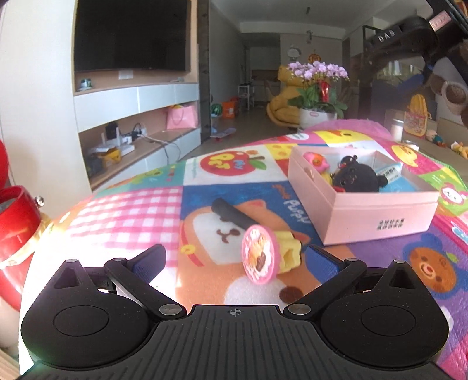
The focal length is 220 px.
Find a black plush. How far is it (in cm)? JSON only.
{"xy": [356, 177], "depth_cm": 24.8}
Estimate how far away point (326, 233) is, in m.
0.229
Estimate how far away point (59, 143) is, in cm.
74.9
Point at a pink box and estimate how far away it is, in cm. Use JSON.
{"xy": [342, 218], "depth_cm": 21.9}
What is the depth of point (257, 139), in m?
2.667
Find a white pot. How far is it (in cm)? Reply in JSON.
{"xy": [309, 117], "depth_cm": 123.2}
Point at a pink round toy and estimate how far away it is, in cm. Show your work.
Position in the image: (260, 245)
Edge pixels: (257, 224), (264, 284)
Span in the image = √((264 - 257)² + (284 - 224)²) = 60 px
Actual span ≈ 5.4 cm
Distance from the camera = focal length · actual span / span in the image = 220 · 5.4 / 60 = 19.8 cm
